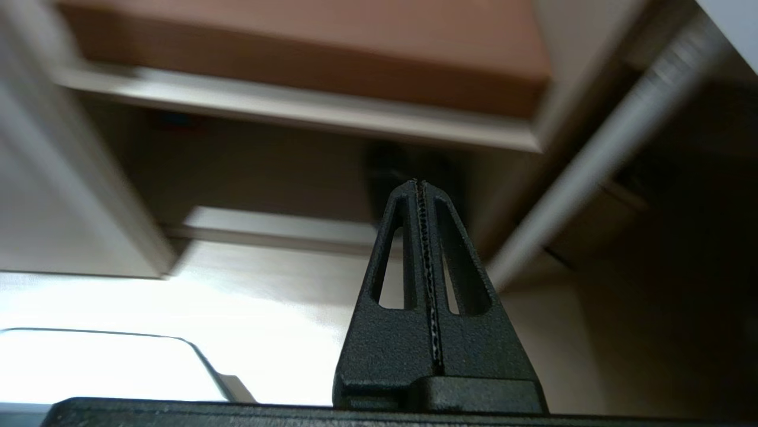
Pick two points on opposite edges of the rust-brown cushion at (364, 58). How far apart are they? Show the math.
Physical span ≈ 65.7 cm
Opposite edges: (87, 58), (547, 58)
Span in the image = 547 − 87 = 460 px
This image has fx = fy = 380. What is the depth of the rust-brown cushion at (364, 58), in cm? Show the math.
Distance from the camera = focal length × physical span ÷ span in the image = 380 × 65.7 ÷ 460 = 54.3 cm
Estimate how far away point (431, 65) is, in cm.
52.6
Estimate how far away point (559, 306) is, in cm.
90.0
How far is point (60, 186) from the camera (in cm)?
53.8
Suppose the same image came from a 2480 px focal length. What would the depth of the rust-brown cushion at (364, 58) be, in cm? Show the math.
Distance from the camera = focal length × physical span ÷ span in the image = 2480 × 65.7 ÷ 460 = 354.2 cm
